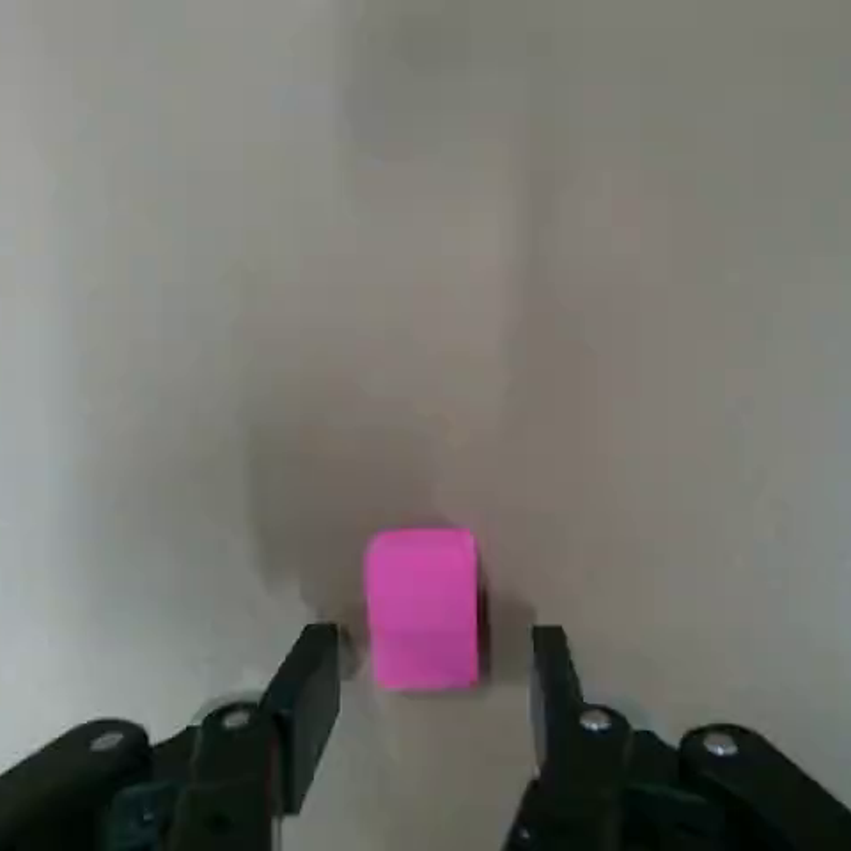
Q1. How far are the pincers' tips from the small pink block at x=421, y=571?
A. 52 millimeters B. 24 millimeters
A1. B. 24 millimeters

